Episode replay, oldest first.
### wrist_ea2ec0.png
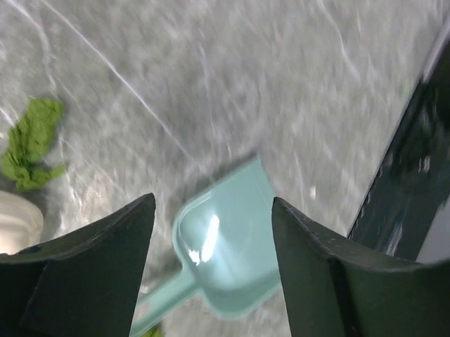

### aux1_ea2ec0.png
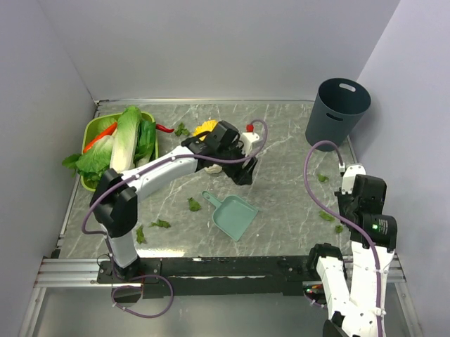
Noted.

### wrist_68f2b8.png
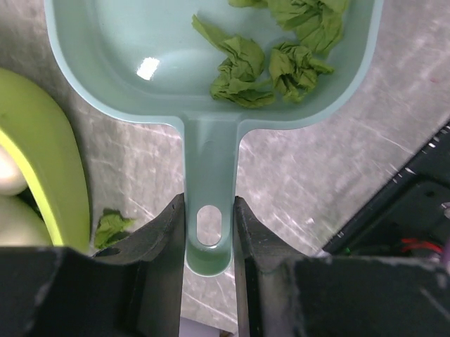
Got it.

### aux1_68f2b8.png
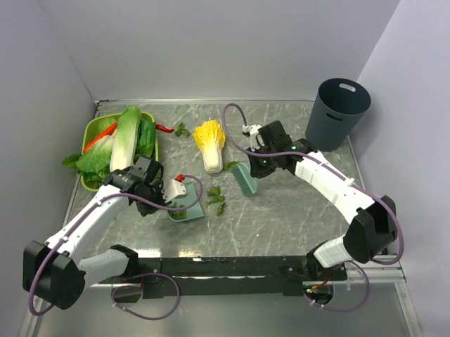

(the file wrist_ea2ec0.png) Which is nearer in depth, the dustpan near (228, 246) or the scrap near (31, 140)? The scrap
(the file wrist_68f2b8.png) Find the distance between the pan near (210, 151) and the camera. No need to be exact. 5 in
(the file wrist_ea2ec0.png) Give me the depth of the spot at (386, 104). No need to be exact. 14 in
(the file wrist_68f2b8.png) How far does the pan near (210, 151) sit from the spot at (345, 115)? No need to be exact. 5 in
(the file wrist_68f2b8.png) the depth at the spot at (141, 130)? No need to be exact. 9 in
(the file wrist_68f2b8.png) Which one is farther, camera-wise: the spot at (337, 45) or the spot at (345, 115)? The spot at (345, 115)
